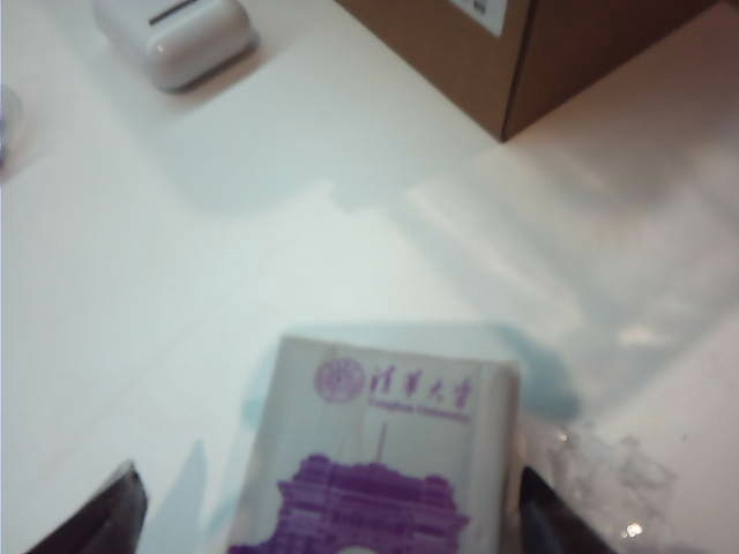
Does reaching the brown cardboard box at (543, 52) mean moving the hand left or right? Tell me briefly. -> Right, as far as I can tell.
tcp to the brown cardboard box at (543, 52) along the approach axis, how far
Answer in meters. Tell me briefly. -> 0.096 m in the pointing direction.
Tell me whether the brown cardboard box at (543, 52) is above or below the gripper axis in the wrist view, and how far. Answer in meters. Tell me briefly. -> Target offset 0.063 m up.
